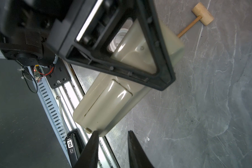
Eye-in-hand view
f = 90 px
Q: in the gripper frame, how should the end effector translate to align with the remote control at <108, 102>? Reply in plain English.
Shift 0.2 inches to the left and 1.1 inches up.
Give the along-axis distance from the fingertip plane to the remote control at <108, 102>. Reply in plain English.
It's 0.5 inches.
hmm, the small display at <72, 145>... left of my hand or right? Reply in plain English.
Pretty sure it's left.
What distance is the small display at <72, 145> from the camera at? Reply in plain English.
Roughly 10.8 inches.
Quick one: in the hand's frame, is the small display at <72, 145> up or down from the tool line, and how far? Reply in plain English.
You need 7.6 inches down.
